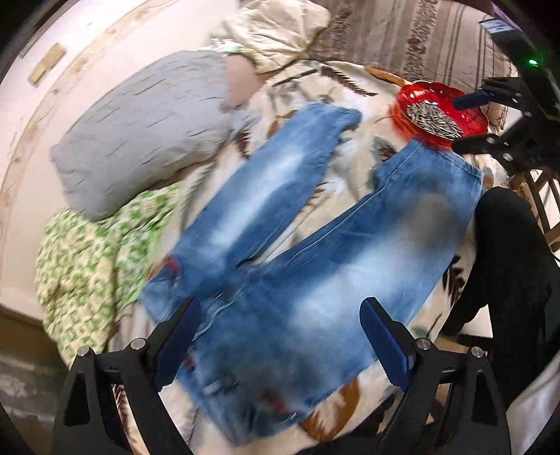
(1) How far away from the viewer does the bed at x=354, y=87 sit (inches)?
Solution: Close to 16.6 inches.
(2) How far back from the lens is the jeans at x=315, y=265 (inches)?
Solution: Around 11.4 inches.
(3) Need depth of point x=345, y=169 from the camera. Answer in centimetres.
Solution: Estimated at 32.8 centimetres.
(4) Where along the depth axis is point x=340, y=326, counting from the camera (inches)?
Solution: 10.0 inches, roughly.
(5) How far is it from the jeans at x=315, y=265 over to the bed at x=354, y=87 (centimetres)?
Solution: It's about 46.9 centimetres.
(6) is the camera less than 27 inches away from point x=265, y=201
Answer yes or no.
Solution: yes
